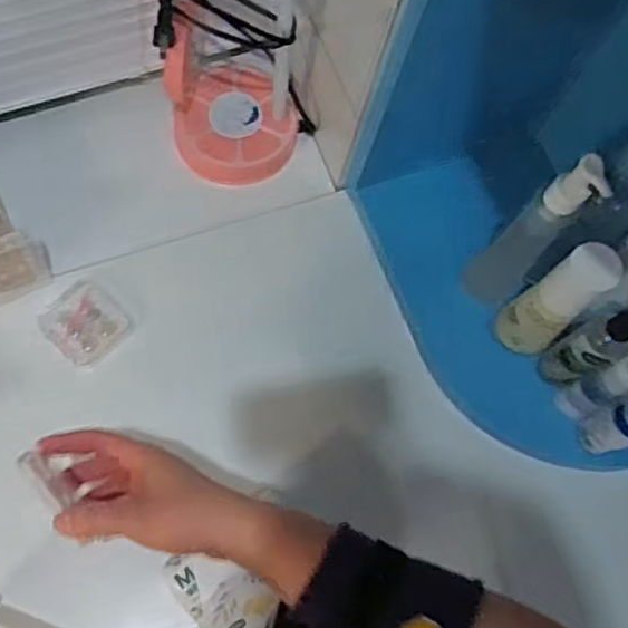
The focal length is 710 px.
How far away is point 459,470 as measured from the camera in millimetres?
662

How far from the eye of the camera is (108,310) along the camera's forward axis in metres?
0.682

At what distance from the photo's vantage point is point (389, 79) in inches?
25.22

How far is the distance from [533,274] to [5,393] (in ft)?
1.627

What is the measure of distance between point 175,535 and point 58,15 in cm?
51.5

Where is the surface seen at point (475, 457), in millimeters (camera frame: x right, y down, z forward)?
(143, 139, 668)

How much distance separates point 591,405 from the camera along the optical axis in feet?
2.150

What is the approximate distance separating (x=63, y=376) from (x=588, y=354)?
475 mm

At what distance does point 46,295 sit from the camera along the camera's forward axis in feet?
2.218

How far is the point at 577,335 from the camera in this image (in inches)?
25.93

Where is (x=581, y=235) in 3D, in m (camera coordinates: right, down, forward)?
(0.215, -0.056, 0.642)

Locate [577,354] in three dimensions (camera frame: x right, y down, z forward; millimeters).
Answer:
(223, 43, 660)

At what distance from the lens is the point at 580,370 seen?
65.9cm

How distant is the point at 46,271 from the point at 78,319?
0.062 metres

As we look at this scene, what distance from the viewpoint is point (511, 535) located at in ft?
2.129

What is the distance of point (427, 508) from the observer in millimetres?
643

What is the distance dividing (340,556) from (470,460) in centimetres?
28.3

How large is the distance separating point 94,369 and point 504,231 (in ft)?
1.297
